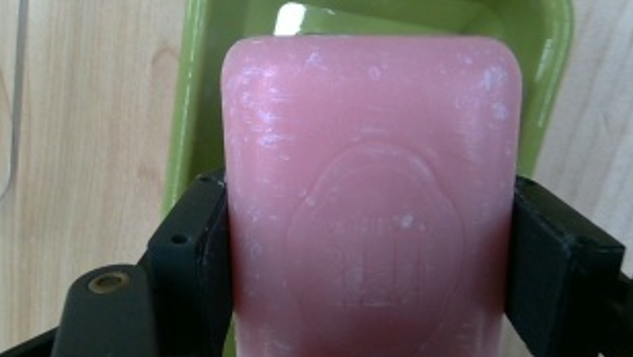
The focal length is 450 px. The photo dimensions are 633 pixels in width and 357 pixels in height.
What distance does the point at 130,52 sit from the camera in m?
0.15

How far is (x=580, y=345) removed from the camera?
71mm

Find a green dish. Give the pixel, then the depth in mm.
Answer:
[541,19], 105 mm

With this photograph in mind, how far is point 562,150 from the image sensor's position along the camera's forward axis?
141 mm

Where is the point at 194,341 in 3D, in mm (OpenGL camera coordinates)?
(-20, -27, -73)

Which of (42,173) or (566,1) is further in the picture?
(42,173)

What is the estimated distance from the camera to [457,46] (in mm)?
74

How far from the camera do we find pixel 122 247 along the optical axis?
165 mm

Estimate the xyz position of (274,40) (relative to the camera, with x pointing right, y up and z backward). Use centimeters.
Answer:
(-0.7, 2.3, -7.6)

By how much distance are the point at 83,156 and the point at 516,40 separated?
5.75 inches

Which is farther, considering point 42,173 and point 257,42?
point 42,173

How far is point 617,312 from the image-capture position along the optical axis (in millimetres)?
68

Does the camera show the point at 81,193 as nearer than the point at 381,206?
No

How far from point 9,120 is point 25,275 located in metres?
0.06

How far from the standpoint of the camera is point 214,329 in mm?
75

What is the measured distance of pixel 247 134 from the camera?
75 millimetres

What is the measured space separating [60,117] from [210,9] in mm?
84

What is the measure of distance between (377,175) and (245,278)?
0.099ft
